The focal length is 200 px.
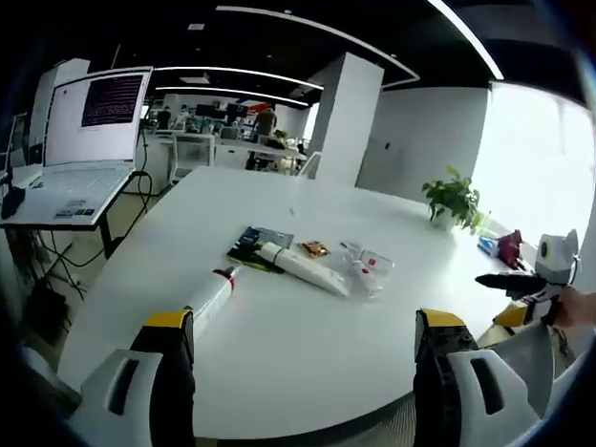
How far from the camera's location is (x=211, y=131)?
4.109 metres

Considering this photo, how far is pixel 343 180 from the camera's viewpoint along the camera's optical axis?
316.3 centimetres

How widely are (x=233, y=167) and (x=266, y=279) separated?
2227 millimetres

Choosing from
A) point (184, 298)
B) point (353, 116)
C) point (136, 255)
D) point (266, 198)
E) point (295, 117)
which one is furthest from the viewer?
point (295, 117)

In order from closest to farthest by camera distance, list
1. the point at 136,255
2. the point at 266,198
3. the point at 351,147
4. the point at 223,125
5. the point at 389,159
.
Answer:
the point at 136,255 → the point at 266,198 → the point at 351,147 → the point at 389,159 → the point at 223,125

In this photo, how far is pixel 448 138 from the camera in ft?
6.778

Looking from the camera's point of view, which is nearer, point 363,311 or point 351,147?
point 363,311

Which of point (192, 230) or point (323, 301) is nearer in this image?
point (323, 301)

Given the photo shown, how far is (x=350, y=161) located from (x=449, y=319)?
323.3 cm

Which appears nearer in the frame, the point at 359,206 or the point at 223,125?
the point at 359,206

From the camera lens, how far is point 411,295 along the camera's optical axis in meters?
0.373

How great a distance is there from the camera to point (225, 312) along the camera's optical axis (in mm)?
261

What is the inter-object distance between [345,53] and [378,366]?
11.269 feet

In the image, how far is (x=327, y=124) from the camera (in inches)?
106.63

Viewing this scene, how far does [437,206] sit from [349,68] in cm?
262.5

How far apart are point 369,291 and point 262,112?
440.4 cm

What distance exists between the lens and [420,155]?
256.2cm

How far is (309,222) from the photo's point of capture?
62.8 cm

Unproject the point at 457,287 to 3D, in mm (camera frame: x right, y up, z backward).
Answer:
(449, -184, -417)

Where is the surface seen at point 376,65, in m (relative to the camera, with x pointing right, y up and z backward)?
(1.238, 2.536, -2.321)

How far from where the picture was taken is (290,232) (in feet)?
1.767

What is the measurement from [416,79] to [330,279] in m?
3.789

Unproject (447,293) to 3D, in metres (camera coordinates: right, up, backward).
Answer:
(0.380, -0.182, -0.390)
